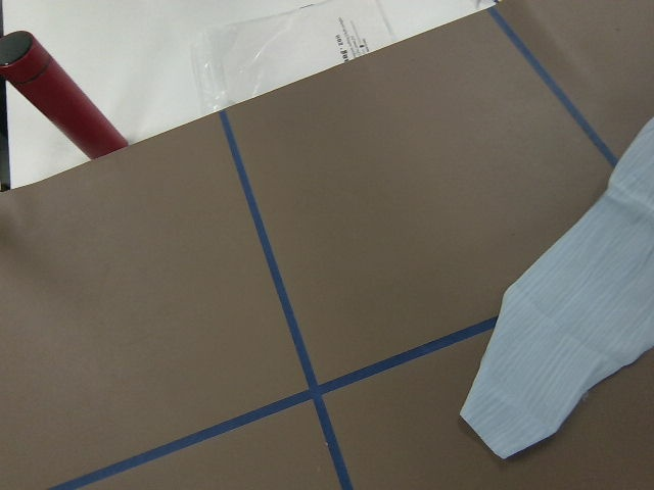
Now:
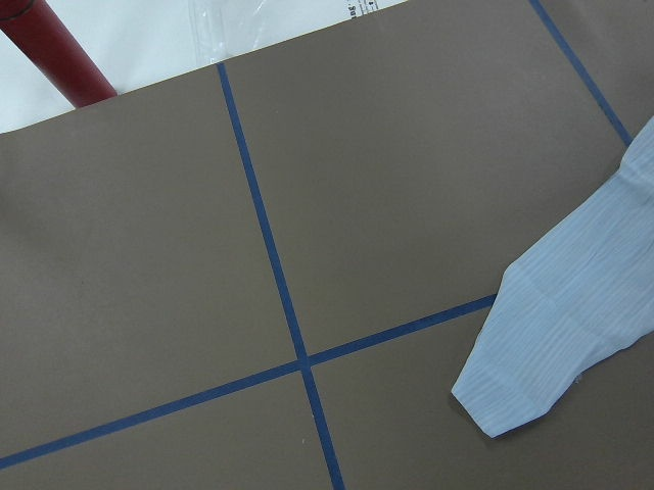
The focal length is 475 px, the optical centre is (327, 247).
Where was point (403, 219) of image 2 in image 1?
[403, 249]
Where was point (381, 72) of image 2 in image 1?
[375, 111]
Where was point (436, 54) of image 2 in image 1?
[427, 91]
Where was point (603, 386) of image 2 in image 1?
[609, 401]
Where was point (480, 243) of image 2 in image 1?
[479, 267]
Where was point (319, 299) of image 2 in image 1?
[327, 329]
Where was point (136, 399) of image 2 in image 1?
[154, 436]
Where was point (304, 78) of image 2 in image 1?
[302, 120]
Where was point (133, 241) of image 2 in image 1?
[147, 282]
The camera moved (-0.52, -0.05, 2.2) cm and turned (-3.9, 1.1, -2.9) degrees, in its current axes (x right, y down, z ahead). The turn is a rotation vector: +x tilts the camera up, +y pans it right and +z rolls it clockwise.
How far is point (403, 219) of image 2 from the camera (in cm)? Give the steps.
Match in image 1: (403, 249)
Lens distortion: small
Corrected for the turn = (403, 249) rotated by (3.9, -1.1, 2.9) degrees = (394, 220)
Shift in x = 394 − 403 = -9 px, too small to triangulate
Estimated depth ≈ 50.9 cm
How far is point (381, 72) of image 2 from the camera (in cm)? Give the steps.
Match in image 1: (375, 111)
Lens distortion: small
Corrected for the turn = (375, 111) rotated by (3.9, -1.1, 2.9) degrees = (375, 78)
Shift in x = 375 − 381 = -6 px, too small to triangulate
Estimated depth ≈ 58.0 cm
